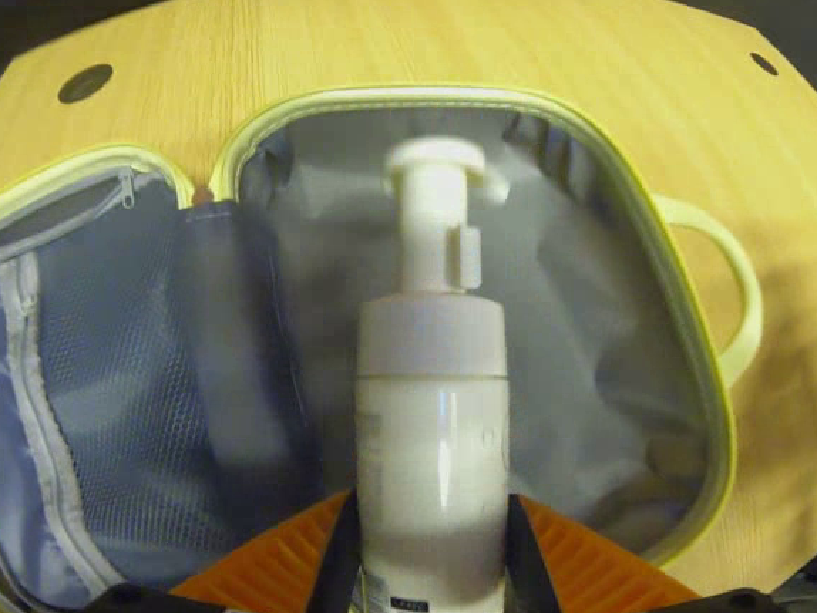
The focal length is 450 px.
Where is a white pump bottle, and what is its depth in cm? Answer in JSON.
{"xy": [433, 425], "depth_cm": 11.7}
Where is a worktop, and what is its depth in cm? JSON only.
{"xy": [807, 228], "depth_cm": 37.1}
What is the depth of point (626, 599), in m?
0.078
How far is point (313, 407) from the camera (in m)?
0.223
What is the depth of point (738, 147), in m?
0.375
